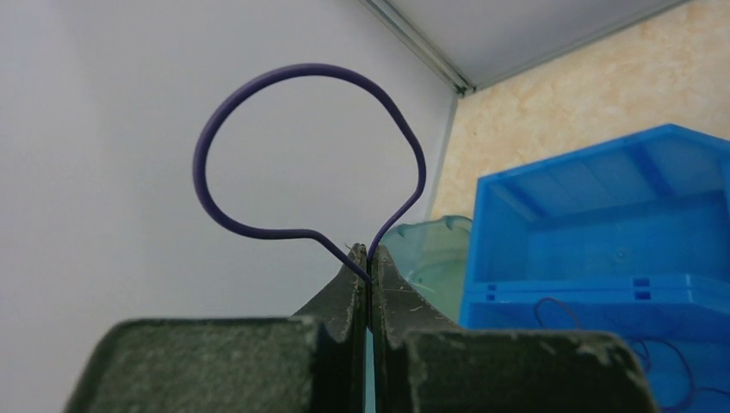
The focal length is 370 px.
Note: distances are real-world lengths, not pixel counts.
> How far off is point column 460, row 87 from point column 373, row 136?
From point column 373, row 136 to point column 460, row 87 it is 28.1 centimeters.
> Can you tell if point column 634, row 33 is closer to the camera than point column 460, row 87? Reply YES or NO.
YES
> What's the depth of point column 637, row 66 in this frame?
From where the picture was taken, point column 637, row 66 is about 50.4 centimeters away.
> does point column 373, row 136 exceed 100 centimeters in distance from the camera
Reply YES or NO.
NO
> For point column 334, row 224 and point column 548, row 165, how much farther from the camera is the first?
From the viewpoint, point column 334, row 224 is farther than point column 548, row 165 by approximately 19.7 centimeters.
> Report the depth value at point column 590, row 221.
From the lens, point column 590, row 221 is about 45.7 centimeters away.
